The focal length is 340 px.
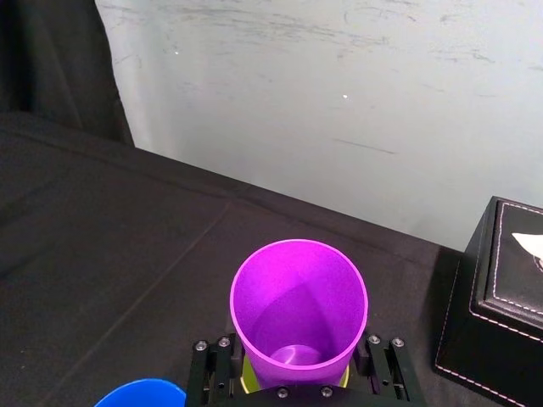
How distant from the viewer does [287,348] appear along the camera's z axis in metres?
0.20

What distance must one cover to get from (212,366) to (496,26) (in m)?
0.54

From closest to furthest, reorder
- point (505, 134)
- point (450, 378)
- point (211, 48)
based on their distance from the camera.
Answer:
point (450, 378) < point (505, 134) < point (211, 48)

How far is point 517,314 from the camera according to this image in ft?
0.66

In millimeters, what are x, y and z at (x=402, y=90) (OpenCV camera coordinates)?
(210, -195, 546)

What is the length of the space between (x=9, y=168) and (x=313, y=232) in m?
0.48

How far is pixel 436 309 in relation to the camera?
1.023 feet

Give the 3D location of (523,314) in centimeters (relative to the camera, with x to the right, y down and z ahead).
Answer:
(15.0, 6.4, 20.0)

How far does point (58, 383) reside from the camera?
0.27 metres

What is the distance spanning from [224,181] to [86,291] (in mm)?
222

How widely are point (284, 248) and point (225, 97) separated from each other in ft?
2.13

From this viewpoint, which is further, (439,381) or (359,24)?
(359,24)

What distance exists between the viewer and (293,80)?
2.091 ft

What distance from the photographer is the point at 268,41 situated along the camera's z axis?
2.032 feet

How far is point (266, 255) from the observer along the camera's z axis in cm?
16.6

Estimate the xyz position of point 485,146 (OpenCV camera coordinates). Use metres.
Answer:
(0.336, -0.100, 0.528)

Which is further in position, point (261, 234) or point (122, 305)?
point (261, 234)

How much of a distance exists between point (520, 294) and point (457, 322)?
4.5 cm

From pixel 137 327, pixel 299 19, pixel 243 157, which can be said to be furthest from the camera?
pixel 243 157

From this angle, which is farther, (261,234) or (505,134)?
(505,134)

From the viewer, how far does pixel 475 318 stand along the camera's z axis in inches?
8.36

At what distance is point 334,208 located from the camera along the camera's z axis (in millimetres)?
764

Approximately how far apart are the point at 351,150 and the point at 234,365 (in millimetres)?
569
